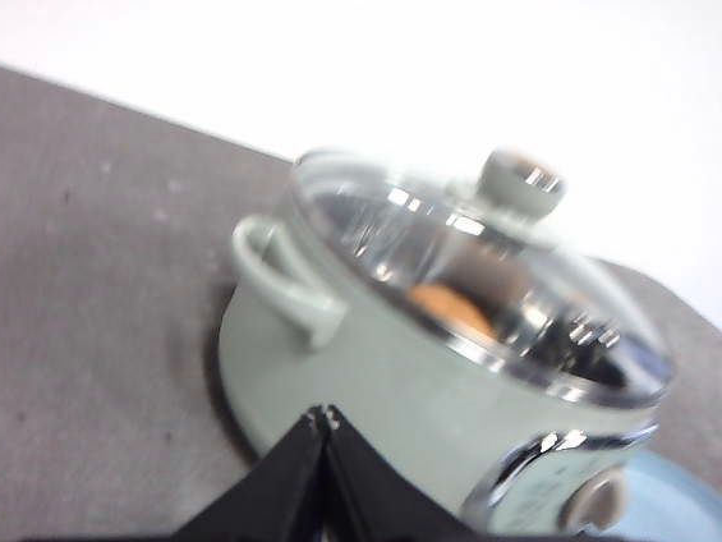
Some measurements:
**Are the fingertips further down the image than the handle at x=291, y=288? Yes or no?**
Yes

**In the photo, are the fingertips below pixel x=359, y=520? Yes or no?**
No

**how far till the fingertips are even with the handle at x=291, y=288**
12cm

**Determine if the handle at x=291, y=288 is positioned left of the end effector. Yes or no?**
Yes

